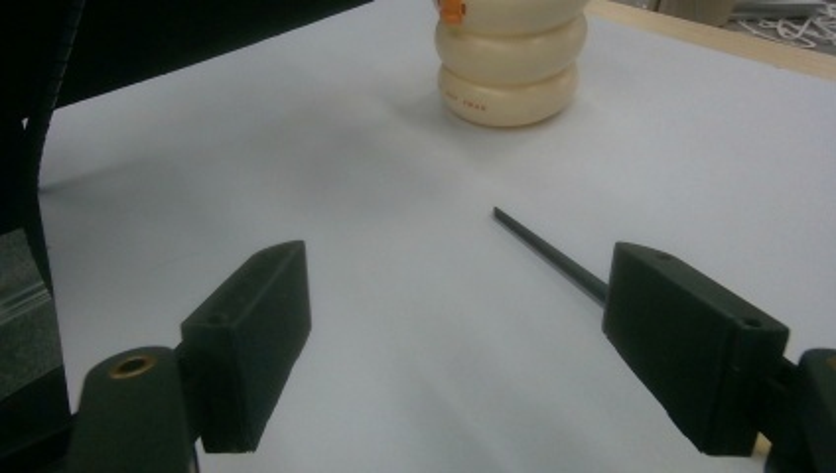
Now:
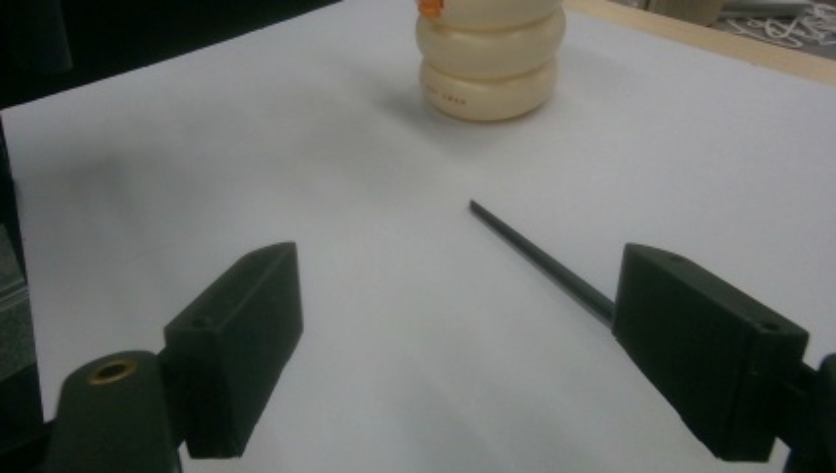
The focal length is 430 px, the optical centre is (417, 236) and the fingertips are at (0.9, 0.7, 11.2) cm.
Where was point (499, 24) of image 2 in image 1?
[521, 30]
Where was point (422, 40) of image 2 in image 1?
[442, 46]
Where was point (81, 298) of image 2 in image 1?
[105, 303]
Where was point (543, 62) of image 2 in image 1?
[564, 67]
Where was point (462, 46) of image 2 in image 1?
[482, 51]
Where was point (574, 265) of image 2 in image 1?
[593, 267]
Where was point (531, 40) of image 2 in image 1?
[552, 45]
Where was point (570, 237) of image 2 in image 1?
[591, 242]
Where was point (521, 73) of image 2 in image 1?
[541, 79]
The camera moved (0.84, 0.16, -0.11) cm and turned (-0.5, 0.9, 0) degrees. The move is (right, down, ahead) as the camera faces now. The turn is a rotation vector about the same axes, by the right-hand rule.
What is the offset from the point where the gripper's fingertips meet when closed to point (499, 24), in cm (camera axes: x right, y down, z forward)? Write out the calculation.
Match in image 1: (521, 30)
Lens distortion: small
With the camera's turn undone = (521, 30) rotated by (0.5, -0.9, 0) degrees = (514, 26)
Shift in x = 514 − 499 = 15 px
Pixels from centre = 514 − 417 = 97 px
Depth = (focal length × move right − pixels from centre × move ahead) / shift = (430 × 0.84 − 97 × (-0.11)) / 15 = (361.2 − (-10.67)) / 15 = 371.87 / 15 = 24.8 cm
Right of the camera = (x − centre x) × depth / focal length = (499 − 417) × 24.8 / 430 = 4.7 cm
Down from the camera = (y − centre y) × depth / focal length = (24 − 236) × 24.8 / 430 = -12.2 cm
Offset = (right, down, depth) − fingertips = (4.7, -12.2, 24.8) − (0.9, 0.7, 11.2) = (3.8, -12.9, 13.6) cm
Is that point where the fingertips would close? no
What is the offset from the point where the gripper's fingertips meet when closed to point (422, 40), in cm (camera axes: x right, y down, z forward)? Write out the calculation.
Match in image 1: (442, 46)
Lens distortion: small
With the camera's turn undone = (442, 46) rotated by (0.5, -0.9, 0) degrees = (435, 42)
Shift in x = 435 − 422 = 13 px
Pixels from centre = 435 − 417 = 18 px
Depth = (focal length × move right − pixels from centre × move ahead) / shift = (430 × 0.84 − 18 × (-0.11)) / 13 = (361.2 − (-1.98)) / 13 = 363.18 / 13 = 27.9 cm
Right of the camera = (x − centre x) × depth / focal length = (422 − 417) × 27.9 / 430 = 0.3 cm
Down from the camera = (y − centre y) × depth / focal length = (40 − 236) × 27.9 / 430 = -12.7 cm
Offset = (right, down, depth) − fingertips = (0.3, -12.7, 27.9) − (0.9, 0.7, 11.2) = (-0.6, -13.4, 16.7) cm
Is that point where the fingertips would close? no
